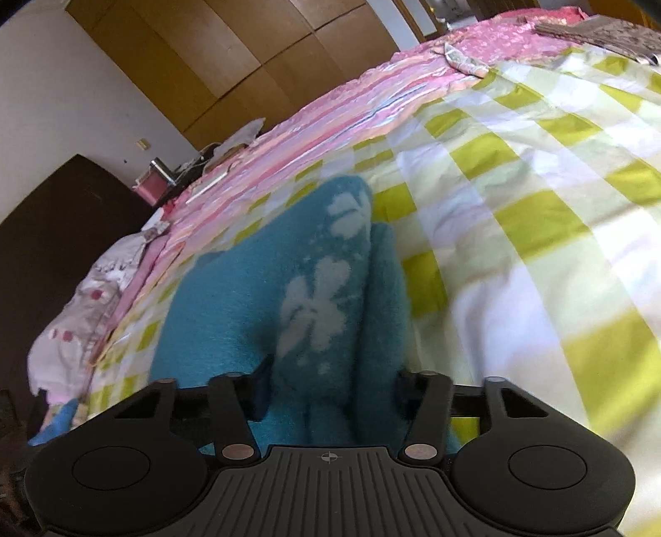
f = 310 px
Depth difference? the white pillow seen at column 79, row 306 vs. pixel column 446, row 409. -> 58.9 centimeters.
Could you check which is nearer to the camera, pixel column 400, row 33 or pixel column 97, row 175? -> Pixel column 97, row 175.
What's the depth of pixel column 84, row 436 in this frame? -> 4.7 centimeters.
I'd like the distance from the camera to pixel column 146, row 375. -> 38.0 centimeters.
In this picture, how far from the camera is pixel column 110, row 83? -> 152.5 centimeters.
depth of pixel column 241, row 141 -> 133.2 centimeters.
